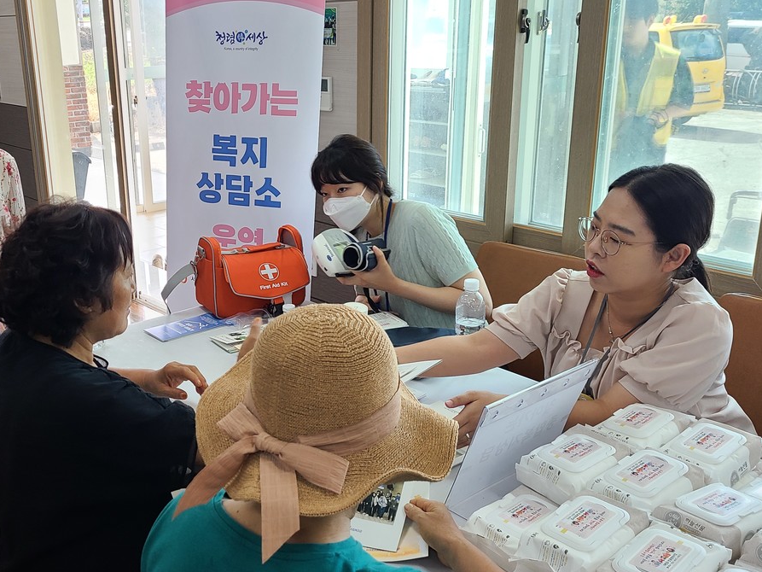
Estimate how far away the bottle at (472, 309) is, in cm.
186.2
